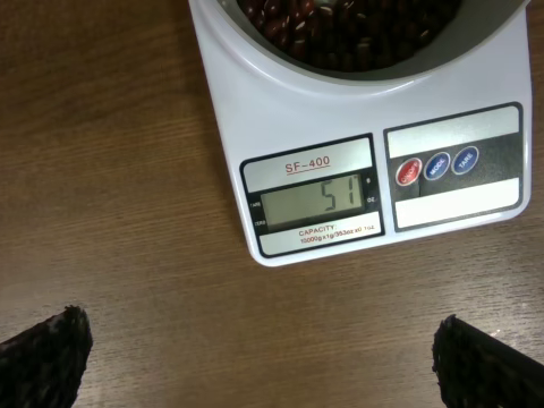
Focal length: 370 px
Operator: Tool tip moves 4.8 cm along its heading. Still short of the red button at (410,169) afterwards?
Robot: yes
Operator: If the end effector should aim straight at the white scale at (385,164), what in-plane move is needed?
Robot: right: 6.0 cm, up: 0.8 cm
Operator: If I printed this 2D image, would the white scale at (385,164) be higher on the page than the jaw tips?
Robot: yes
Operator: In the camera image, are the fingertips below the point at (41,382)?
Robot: no
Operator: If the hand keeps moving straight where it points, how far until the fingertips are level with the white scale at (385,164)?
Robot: 10.7 cm
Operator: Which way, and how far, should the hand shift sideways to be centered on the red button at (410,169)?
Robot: right: 7.3 cm
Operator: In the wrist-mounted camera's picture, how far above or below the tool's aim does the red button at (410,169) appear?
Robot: up: 0.6 cm
